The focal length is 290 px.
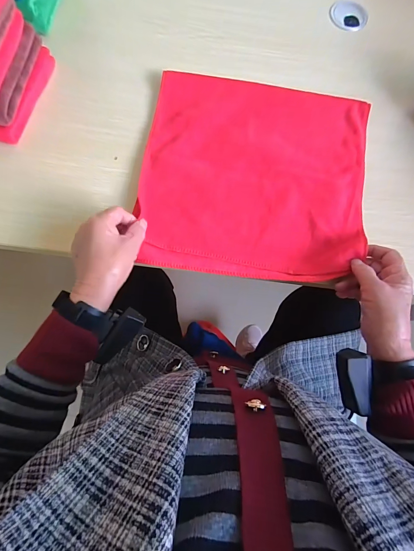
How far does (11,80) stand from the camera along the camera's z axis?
0.406m

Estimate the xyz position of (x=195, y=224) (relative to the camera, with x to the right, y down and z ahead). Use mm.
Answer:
(-17, -73, 409)

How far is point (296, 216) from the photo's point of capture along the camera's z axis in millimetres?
415

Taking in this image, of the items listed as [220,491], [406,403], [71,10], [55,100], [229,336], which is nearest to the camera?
[220,491]

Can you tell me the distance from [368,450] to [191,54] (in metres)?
0.623

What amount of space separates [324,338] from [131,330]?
333mm

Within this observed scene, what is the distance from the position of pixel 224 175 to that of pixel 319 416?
34.1cm

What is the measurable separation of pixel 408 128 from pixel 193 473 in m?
0.612

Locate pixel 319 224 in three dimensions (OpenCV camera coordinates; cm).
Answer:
(16.3, -7.3, 41.4)

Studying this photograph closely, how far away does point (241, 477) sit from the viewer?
0.167 metres

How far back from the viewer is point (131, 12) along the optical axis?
51.5 cm

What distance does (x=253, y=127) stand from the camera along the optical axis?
0.449 metres

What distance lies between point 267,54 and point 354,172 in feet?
0.993

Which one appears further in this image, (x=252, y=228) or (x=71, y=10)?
(x=71, y=10)

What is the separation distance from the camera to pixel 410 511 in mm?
159

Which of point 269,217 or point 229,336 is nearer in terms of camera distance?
point 269,217

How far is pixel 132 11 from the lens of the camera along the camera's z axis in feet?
1.694

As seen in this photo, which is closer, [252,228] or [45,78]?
[252,228]

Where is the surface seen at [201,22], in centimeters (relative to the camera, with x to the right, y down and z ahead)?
(-1.0, -46.9, 53.0)

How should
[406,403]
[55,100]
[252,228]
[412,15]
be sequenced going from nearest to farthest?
[406,403] → [252,228] → [55,100] → [412,15]

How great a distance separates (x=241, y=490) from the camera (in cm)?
16.2

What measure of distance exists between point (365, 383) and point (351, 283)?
0.128 m

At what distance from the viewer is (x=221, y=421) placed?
202mm
